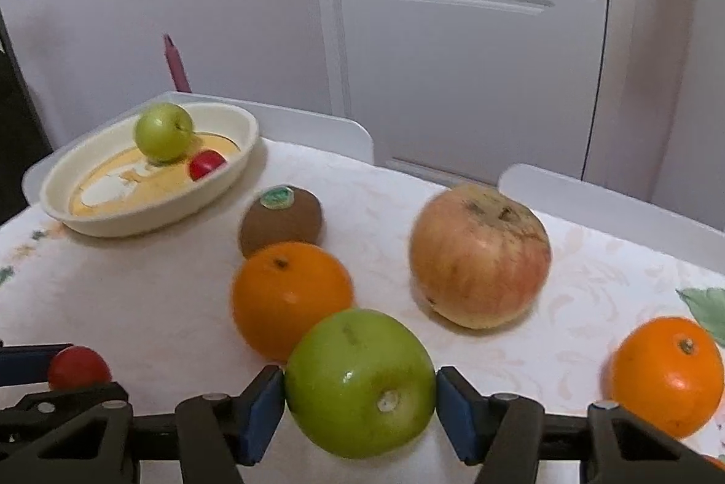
Input: Am I right that the green apple at pixel (358, 376) is wider than 7cm?
[A] Yes
[B] No
Output: B
Input: The green apple at pixel (358, 376) and the smaller apple at pixel (204, 162): which is further from the camera?
[A] the smaller apple
[B] the green apple
Output: A
Input: What distance is the kiwi at pixel (280, 214) from the camera at?
[A] 26.3cm
[B] 39.9cm
Output: A
Input: Checking: how far is the smaller apple at pixel (204, 162) from the green apple at pixel (358, 376)?
[A] 27.0cm
[B] 15.9cm
Output: A
